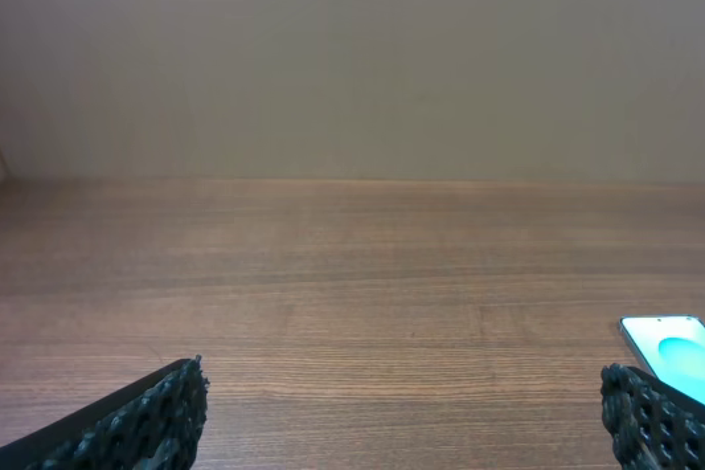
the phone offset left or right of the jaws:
Right 8.2 in
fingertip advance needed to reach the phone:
7.7 in
